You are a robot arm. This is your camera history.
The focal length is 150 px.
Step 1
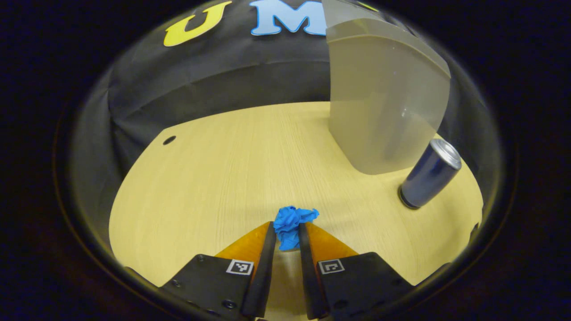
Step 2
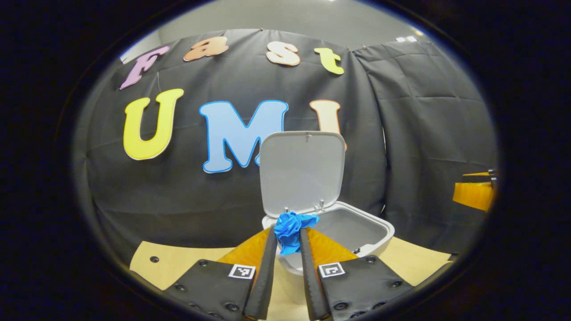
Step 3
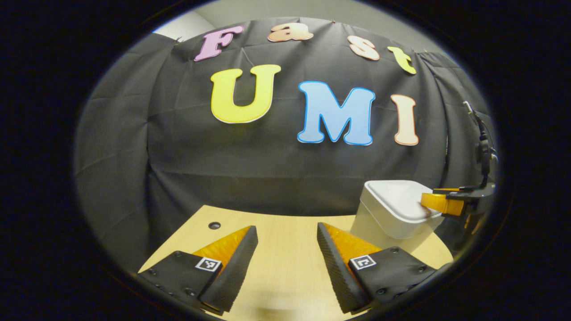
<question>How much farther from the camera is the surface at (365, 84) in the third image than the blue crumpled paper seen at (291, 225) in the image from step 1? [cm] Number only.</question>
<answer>41.3</answer>
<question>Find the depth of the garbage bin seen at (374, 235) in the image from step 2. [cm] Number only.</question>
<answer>20.3</answer>
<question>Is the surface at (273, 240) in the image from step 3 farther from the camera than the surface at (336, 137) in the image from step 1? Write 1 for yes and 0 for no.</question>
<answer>1</answer>
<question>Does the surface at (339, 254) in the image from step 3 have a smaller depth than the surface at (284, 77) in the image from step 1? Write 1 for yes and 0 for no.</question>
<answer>1</answer>
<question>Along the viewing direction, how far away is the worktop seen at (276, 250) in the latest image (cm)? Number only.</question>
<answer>43.2</answer>
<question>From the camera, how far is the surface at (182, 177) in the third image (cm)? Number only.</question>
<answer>65.3</answer>
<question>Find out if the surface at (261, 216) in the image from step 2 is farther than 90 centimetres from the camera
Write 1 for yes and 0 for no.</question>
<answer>0</answer>
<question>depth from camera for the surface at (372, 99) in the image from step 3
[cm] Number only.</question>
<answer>55.5</answer>
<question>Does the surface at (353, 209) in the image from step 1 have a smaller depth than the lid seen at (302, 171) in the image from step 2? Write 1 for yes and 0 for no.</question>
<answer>1</answer>
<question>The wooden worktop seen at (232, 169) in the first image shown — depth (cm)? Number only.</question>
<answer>25.9</answer>
